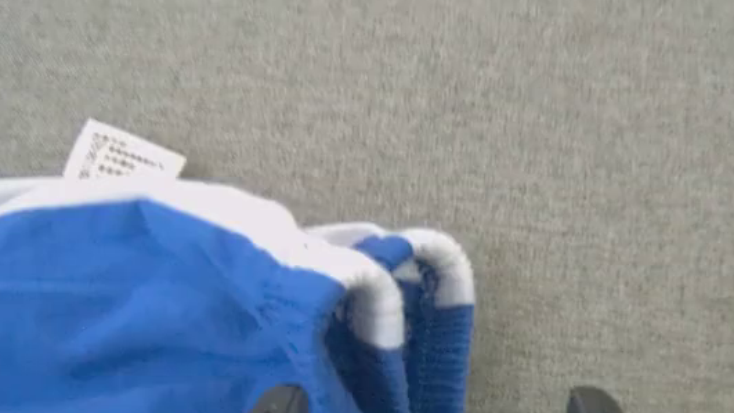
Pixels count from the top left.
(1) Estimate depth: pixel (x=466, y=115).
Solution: roughly 198 mm
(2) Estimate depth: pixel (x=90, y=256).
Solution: roughly 158 mm
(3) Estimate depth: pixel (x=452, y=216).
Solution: roughly 183 mm
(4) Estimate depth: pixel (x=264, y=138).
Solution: roughly 201 mm
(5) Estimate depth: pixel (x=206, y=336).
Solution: roughly 147 mm
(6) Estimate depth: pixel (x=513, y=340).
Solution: roughly 166 mm
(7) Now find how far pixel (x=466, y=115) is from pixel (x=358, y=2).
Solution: roughly 54 mm
